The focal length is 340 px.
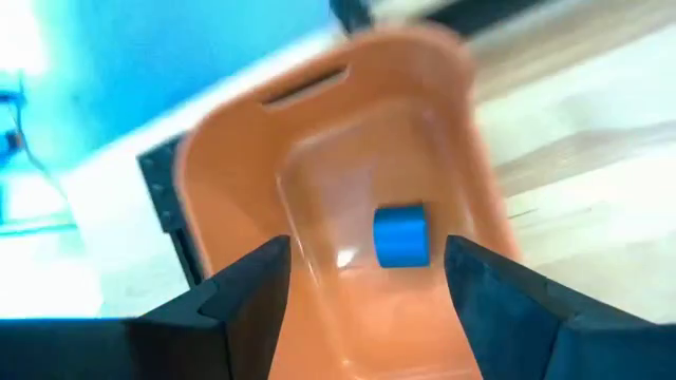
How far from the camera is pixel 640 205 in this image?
0.183 metres

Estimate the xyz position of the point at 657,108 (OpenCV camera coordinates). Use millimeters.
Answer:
(166, -44, 177)

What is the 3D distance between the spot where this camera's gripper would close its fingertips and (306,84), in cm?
9.1

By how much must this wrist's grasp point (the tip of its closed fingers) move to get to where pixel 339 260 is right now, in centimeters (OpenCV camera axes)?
(-1.1, 2.6, 12.3)

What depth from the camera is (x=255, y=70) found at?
23.9 centimetres

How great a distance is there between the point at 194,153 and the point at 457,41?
0.160 metres

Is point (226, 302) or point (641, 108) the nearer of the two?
point (226, 302)

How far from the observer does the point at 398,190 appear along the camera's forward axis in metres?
0.217

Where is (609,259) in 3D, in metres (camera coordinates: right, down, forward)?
(0.151, 0.037, 0.190)

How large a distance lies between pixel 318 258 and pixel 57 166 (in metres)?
0.263

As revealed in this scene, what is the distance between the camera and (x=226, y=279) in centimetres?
7.4

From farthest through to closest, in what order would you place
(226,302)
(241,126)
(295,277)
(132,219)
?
(132,219) > (295,277) > (241,126) > (226,302)

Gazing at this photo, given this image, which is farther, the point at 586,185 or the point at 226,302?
the point at 586,185

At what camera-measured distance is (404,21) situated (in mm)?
197

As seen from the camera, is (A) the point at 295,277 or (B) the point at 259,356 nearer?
(B) the point at 259,356

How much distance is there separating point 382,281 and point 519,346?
158 millimetres

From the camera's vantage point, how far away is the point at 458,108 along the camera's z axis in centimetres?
16.8

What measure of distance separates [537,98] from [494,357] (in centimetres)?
16.4

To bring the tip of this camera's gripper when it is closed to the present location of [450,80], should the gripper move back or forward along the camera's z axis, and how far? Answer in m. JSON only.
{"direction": "forward", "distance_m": 0.046}

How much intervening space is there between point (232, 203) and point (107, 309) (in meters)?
0.214

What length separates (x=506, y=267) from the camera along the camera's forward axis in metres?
0.082

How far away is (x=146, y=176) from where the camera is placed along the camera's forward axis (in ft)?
0.800

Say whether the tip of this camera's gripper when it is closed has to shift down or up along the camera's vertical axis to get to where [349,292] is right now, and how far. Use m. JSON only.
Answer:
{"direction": "down", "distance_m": 0.049}

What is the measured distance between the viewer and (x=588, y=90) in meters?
0.185

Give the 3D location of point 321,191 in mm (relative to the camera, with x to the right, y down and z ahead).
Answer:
(-13, -1, 230)

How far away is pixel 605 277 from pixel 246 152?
21.4 cm

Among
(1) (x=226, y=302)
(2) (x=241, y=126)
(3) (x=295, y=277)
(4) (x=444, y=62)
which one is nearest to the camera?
(1) (x=226, y=302)
